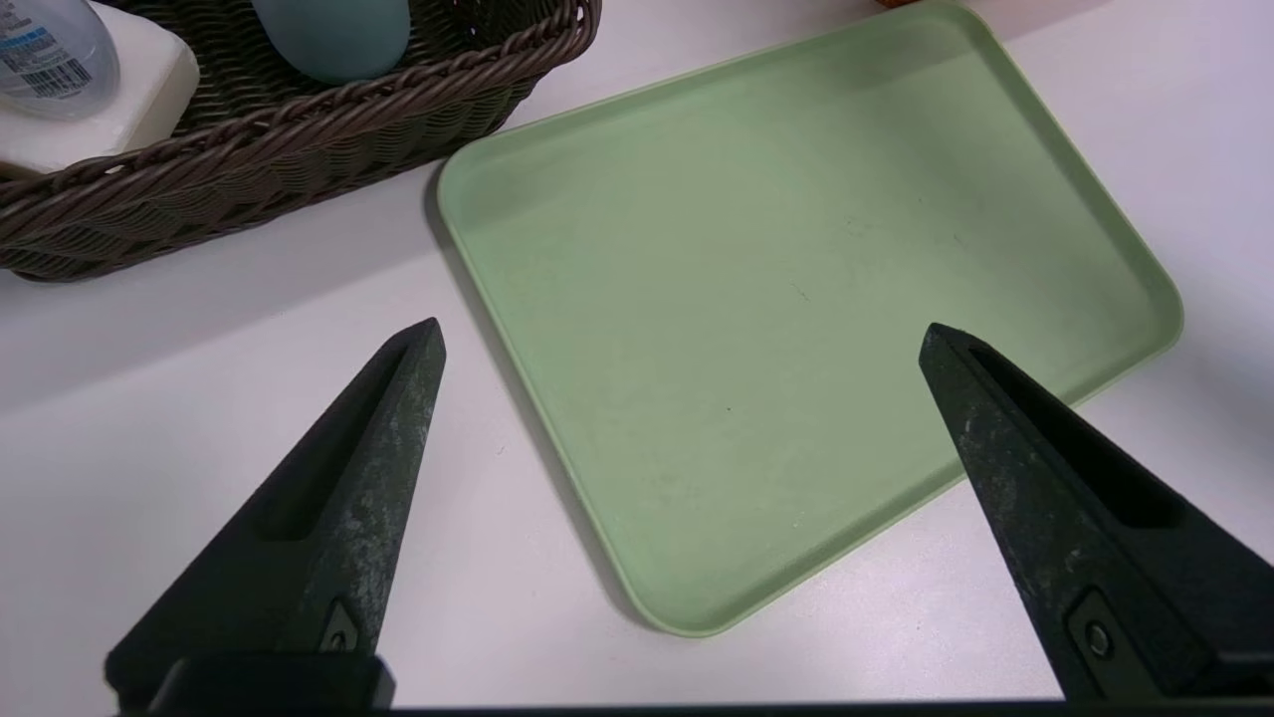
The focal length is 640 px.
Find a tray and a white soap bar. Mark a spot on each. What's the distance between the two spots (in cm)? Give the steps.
Tray: pixel (723, 232), depth ≈ 35.4 cm
White soap bar: pixel (46, 145), depth ≈ 26.1 cm
Offset across the image ≈ 29.0 cm
Depth offset = 35.4 − 26.1 = 9.3 cm
Straight-line distance = √(offset across the image² + depth offset²) = √(29.0² + 9.3²) = 30.5 cm
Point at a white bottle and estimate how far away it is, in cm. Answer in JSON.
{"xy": [60, 63], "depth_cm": 24.2}
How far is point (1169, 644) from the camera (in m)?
0.066
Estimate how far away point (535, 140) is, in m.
0.349
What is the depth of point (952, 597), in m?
0.315
